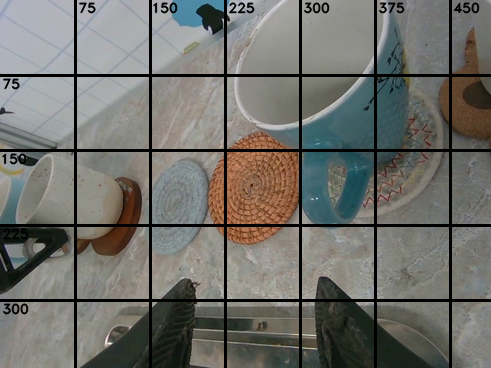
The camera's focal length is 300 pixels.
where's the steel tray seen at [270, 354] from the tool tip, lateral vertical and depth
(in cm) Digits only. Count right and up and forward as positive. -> (1.3, -14.0, 7.5)
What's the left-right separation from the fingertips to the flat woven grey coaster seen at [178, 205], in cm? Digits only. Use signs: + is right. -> -8.3
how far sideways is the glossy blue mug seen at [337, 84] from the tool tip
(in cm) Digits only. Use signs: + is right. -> 5.5
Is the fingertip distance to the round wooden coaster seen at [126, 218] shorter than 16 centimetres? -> nope
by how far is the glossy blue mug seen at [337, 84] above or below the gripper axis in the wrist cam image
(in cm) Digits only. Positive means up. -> 4.5
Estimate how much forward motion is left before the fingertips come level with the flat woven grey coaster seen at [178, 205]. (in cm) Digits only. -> 21.9
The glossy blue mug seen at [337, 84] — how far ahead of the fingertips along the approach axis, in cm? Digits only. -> 13.8
